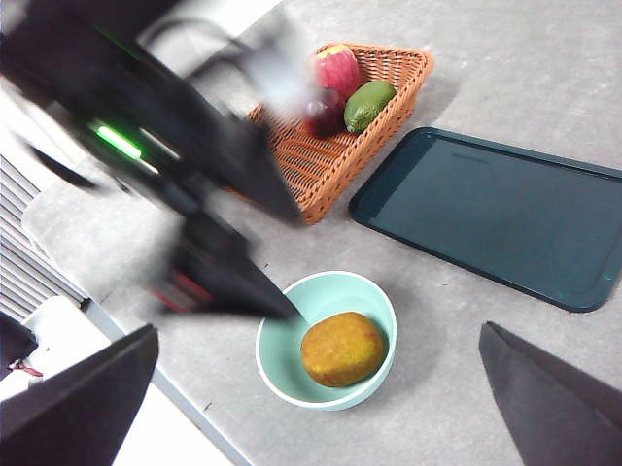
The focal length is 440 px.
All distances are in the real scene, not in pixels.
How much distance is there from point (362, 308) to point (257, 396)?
12.7cm

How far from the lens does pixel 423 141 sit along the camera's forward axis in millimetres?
544

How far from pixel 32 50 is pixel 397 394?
33.7 cm

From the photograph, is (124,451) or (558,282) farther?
(124,451)

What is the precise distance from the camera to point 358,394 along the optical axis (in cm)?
32.6

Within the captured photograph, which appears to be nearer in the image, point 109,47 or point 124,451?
point 109,47

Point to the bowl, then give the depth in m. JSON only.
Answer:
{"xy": [329, 288], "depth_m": 0.419}

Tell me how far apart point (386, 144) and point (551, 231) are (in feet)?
0.76

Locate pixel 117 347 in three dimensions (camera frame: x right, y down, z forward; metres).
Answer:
(-0.048, 0.028, 0.106)

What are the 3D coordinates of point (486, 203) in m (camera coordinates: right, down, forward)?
(0.174, -0.030, 0.457)

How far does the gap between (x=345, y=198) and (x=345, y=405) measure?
0.26 m

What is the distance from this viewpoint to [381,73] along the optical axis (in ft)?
1.96

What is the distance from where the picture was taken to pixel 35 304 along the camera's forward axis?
4.868 feet

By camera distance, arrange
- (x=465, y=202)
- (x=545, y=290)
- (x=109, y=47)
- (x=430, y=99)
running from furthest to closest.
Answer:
(x=430, y=99)
(x=465, y=202)
(x=545, y=290)
(x=109, y=47)

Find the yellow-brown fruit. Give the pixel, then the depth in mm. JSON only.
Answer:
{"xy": [342, 349], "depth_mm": 358}

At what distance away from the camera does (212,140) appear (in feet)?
0.70

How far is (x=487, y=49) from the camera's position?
628 mm

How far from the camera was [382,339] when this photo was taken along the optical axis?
0.38m

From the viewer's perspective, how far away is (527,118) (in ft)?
1.70

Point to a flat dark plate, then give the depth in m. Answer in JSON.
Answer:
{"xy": [496, 214], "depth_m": 0.445}
